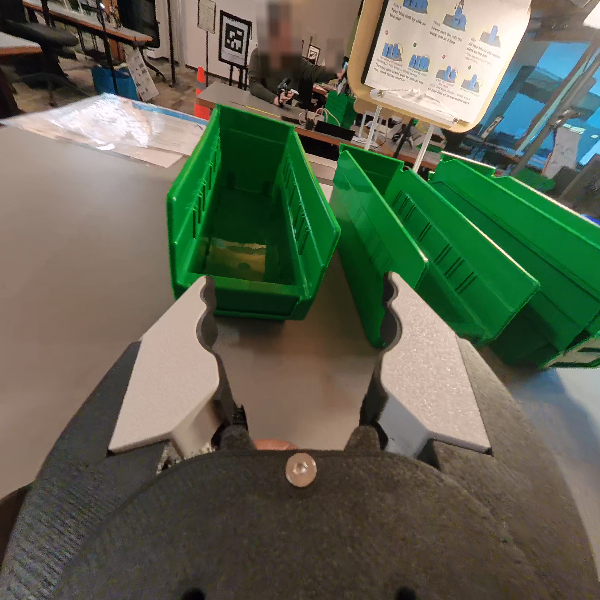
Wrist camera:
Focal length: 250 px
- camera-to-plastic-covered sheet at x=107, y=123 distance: 437 millimeters.
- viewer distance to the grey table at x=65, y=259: 218 millimeters.
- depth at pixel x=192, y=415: 64 millimeters.
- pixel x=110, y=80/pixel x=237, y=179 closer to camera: Pixel x=237, y=179.
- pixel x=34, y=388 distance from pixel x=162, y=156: 395 millimeters.
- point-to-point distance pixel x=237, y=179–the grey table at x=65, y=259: 243 millimeters.
